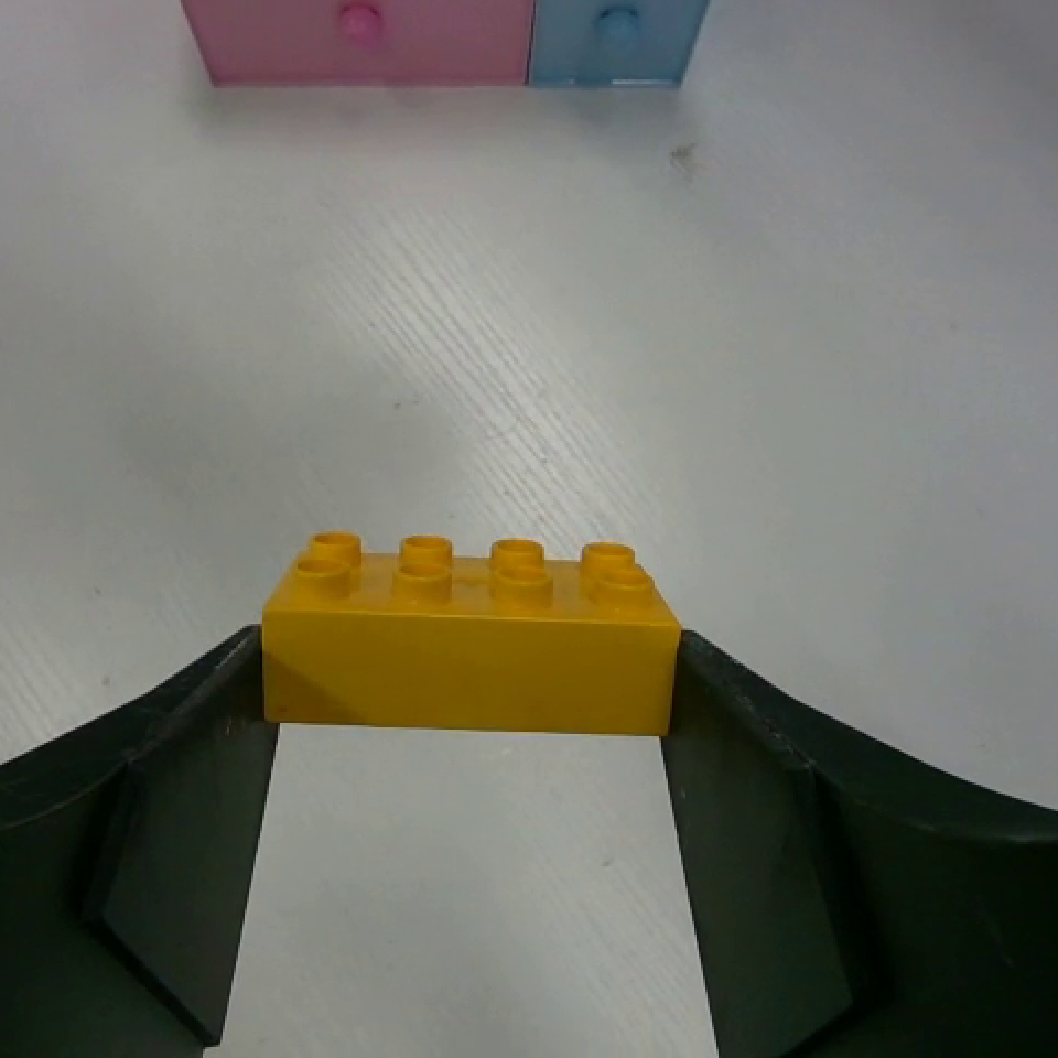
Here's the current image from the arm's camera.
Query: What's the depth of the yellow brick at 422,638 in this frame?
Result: Around 0.130 m.
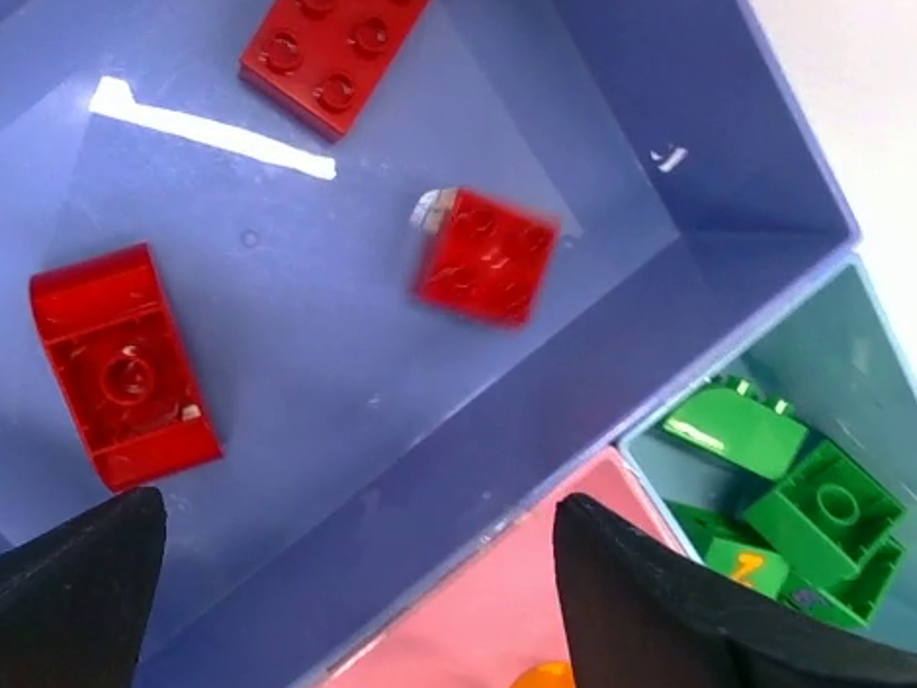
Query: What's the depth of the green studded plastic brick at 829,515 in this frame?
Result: Around 0.229 m.
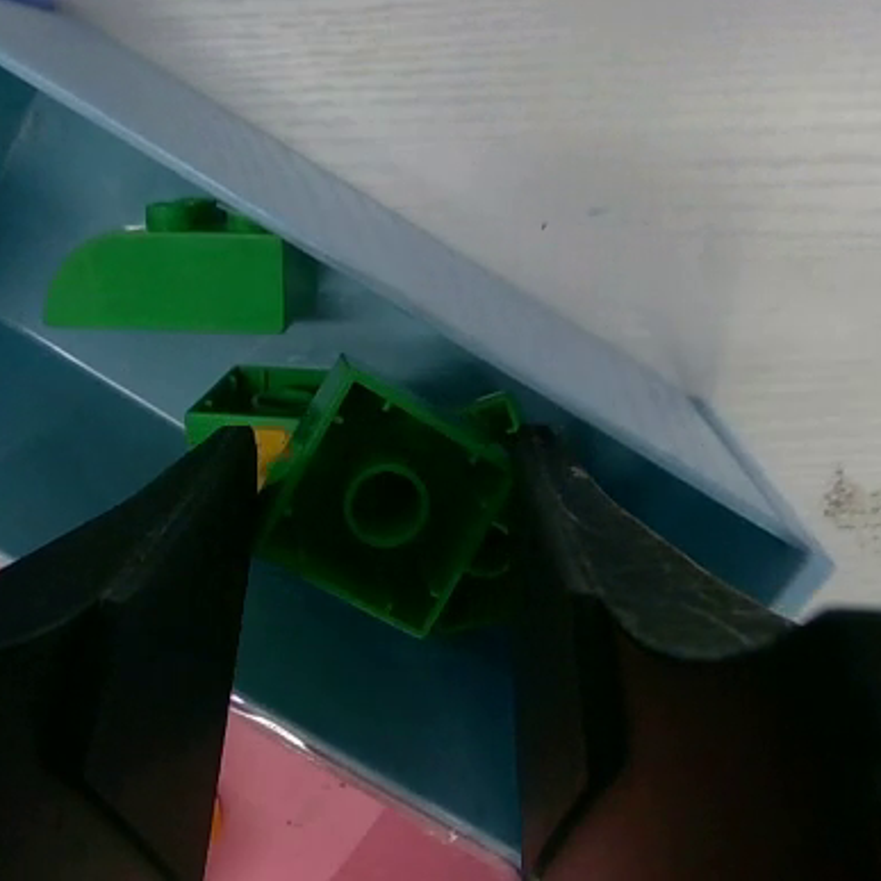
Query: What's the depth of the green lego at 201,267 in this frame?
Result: Around 0.163 m.
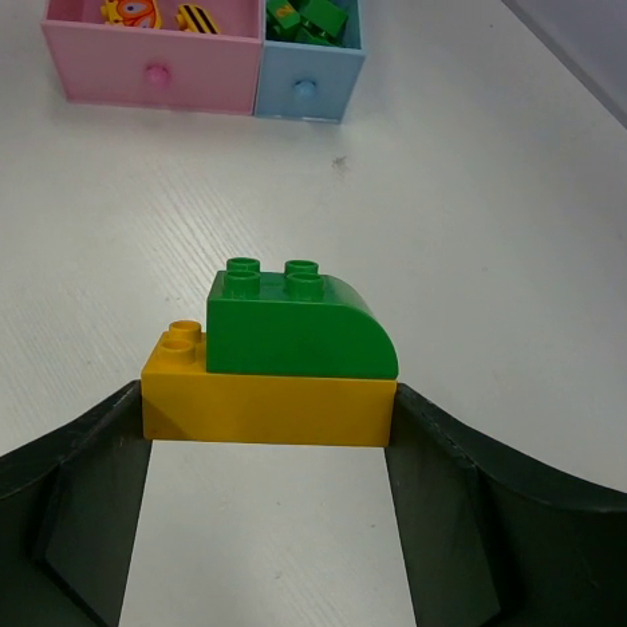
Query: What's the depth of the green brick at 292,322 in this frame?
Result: Around 0.126 m.
